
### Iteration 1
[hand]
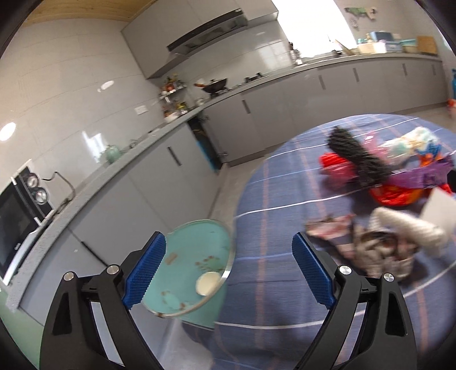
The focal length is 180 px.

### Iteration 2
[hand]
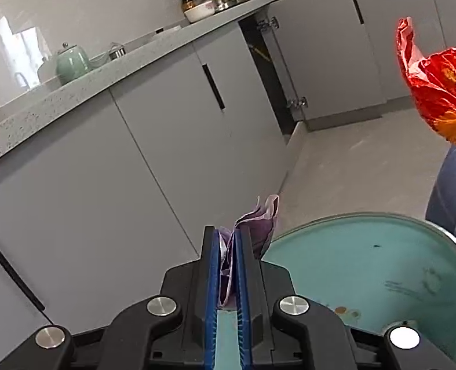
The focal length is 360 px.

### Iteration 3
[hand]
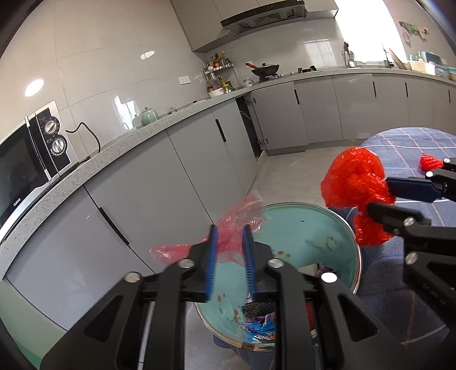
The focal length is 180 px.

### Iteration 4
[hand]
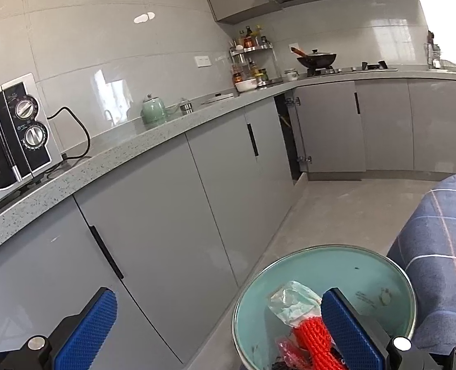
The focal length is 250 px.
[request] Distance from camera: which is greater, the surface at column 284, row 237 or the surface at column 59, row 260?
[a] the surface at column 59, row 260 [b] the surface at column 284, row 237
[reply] b
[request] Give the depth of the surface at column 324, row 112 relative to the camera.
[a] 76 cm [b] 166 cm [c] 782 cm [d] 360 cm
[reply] b
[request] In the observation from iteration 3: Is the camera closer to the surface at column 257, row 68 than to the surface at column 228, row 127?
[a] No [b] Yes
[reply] a
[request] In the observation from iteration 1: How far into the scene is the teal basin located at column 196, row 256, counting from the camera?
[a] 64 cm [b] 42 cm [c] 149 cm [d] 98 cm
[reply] b
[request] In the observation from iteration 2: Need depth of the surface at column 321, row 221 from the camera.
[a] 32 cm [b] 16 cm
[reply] a
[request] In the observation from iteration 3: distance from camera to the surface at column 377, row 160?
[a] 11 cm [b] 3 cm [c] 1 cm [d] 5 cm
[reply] a
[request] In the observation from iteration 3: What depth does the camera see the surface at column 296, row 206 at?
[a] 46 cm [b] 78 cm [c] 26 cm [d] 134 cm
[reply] c
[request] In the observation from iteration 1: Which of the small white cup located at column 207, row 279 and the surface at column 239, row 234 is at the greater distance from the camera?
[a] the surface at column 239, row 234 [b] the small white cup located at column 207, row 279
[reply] b
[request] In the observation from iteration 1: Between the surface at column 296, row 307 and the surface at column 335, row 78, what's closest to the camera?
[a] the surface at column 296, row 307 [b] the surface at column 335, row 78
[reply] a
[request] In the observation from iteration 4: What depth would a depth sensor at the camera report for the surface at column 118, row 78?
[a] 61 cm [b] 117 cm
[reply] b
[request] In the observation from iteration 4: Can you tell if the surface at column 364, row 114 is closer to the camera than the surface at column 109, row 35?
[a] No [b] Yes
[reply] a
